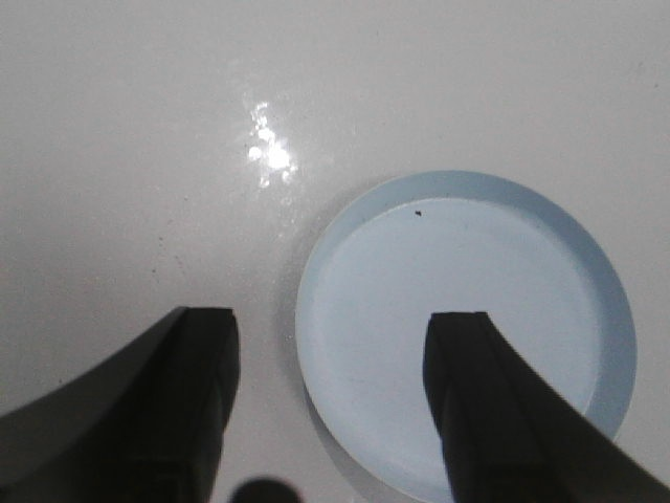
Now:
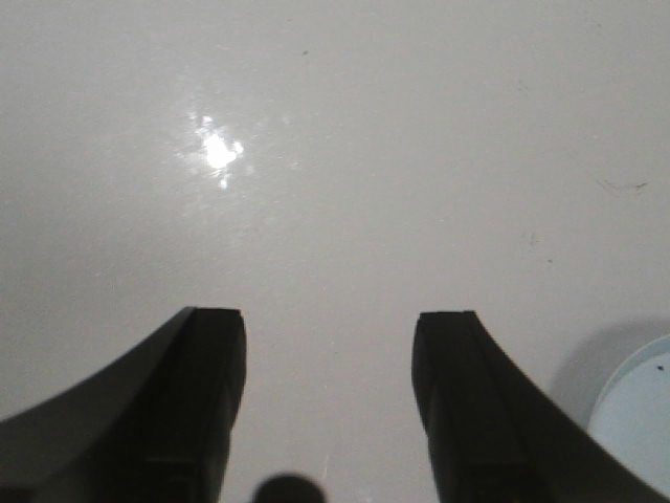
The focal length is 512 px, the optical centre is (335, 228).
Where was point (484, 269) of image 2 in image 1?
[592, 88]
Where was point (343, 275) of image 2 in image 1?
[457, 78]
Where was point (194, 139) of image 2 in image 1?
out of view
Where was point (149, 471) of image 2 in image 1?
on the gripper
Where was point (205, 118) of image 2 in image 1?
out of view
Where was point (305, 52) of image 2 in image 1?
out of view
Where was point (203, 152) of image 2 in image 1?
out of view
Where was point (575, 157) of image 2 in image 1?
out of view
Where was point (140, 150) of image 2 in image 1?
out of view
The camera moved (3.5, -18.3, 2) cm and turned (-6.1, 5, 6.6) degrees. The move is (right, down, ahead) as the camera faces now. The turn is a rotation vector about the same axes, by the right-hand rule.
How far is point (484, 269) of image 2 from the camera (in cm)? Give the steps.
Same point in image 1: (592, 88)
Lens distortion: small
Without the rotation = (592, 88) rotated by (6.1, -5, -6.6) degrees = (526, 8)
Disparity in y = 8 - 269 = -261 px
Pixels from centre = 8 - 228 = -220 px
Depth = (focal length * move down - pixels from centre * move ahead) / disparity = (512 * (-18.3) - (-220) * 2) / (-261) = (-9369.6 - (-440)) / (-261) = -8929.6 / (-261) = 34.2 cm
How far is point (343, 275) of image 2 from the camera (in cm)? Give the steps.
Same point in image 1: (457, 78)
Lens distortion: small
Without the rotation = (457, 78) rotated by (6.1, -5, -6.6) degrees = (393, 9)
Disparity in y = 9 - 275 = -266 px
Pixels from centre = 9 - 228 = -219 px
Depth = (focal length * move down - pixels from centre * move ahead) / disparity = (512 * (-18.3) - (-219) * 2) / (-266) = (-9369.6 - (-438)) / (-266) = -8931.6 / (-266) = 33.6 cm
